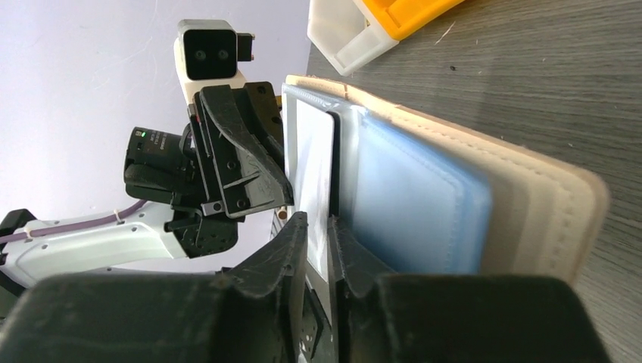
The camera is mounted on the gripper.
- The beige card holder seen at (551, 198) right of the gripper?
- yes
